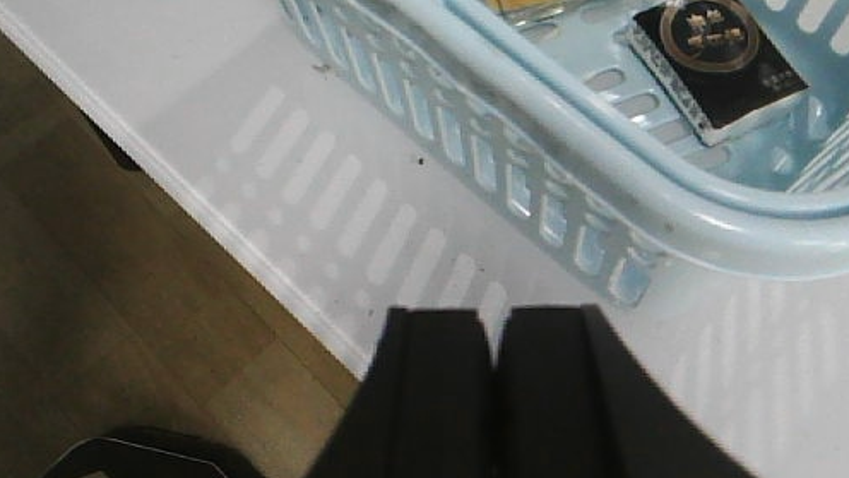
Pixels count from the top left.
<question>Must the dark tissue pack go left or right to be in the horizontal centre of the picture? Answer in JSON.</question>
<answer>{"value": "left"}</answer>
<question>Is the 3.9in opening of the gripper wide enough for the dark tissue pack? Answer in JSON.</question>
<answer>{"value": true}</answer>
